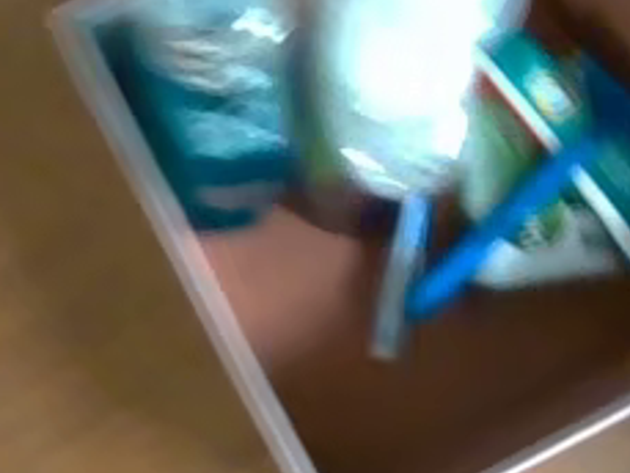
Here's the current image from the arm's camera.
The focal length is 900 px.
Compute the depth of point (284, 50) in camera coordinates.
About 23.7cm
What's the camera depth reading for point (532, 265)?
About 35.3cm
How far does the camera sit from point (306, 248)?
About 37.2cm
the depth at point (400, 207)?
About 36.5cm
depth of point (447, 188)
About 36.3cm
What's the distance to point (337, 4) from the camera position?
About 24.0cm
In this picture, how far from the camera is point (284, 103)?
About 24.9cm
